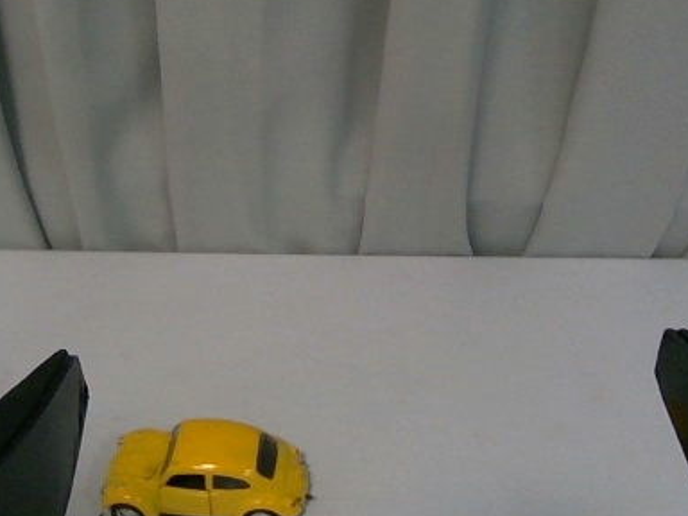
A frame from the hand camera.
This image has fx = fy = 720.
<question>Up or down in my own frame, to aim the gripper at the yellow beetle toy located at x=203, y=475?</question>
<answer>down</answer>
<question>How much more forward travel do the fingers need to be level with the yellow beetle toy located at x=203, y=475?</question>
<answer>about 0.159 m</answer>
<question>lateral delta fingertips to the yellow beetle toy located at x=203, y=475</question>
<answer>left by 0.047 m</answer>
